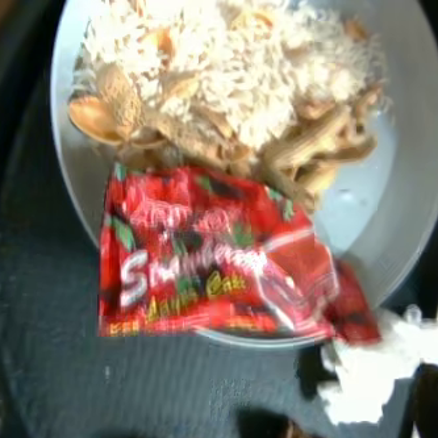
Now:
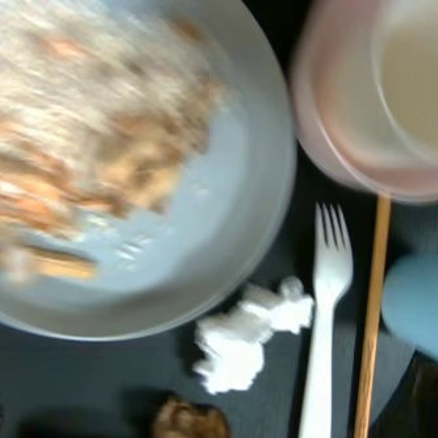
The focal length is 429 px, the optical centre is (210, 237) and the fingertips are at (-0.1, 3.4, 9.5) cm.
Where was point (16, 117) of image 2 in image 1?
[196, 78]
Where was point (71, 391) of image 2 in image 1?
[190, 400]
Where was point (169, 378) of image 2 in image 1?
[287, 399]
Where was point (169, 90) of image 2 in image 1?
[340, 81]
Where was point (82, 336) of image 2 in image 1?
[212, 331]
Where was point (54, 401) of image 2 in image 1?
[171, 410]
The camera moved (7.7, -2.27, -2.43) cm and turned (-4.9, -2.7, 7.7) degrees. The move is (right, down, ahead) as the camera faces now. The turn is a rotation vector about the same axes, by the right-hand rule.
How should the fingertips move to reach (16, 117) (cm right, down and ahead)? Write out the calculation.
Match in image 1: (196, 78)
Lens distortion: small
With the camera's turn undone = (196, 78) rotated by (4.9, 2.7, -7.7) degrees = (192, 37)
Shift in x = 192 - 16 = 176 px
Pixels from centre = 192 - 210 = -18 px
Depth = (focal length * move right - pixels from centre * move ahead) / shift = (429 * 7.7 - (-18) * (-2.43)) / 176 = (3303.3 - 43.74) / 176 = 3259.56 / 176 = 18.5 cm
Right of the camera = (x - centre x) * depth / focal length = (16 - 210) * 18.5 / 429 = -8.4 cm
Down from the camera = (y - centre y) * depth / focal length = (117 - 237) * 18.5 / 429 = -5.2 cm
From the fingertips = (right, down, depth) - fingertips = (-8.4, -5.2, 18.5) - (-0.1, 3.4, 9.5) = (-8.3, -8.6, 9.0) cm
Between the fingers? no
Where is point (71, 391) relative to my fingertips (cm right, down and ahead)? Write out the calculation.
Match in image 1: (190, 400)
Lens distortion: small
With the camera's turn undone = (190, 400) rotated by (4.9, 2.7, -7.7) degrees = (229, 359)
Shift in x = 229 - 71 = 158 px
Pixels from centre = 229 - 210 = 19 px
Depth = (focal length * move right - pixels from centre * move ahead) / shift = (429 * 7.7 - 19 * (-2.43)) / 158 = (3303.3 - (-46.17)) / 158 = 3349.47 / 158 = 21.2 cm
Right of the camera = (x - centre x) * depth / focal length = (71 - 210) * 21.2 / 429 = -6.9 cm
Down from the camera = (y - centre y) * depth / focal length = (391 - 237) * 21.2 / 429 = 7.6 cm
From the fingertips = (right, down, depth) - fingertips = (-6.9, 7.6, 21.2) - (-0.1, 3.4, 9.5) = (-6.8, 4.2, 11.7) cm
Between the fingers? no
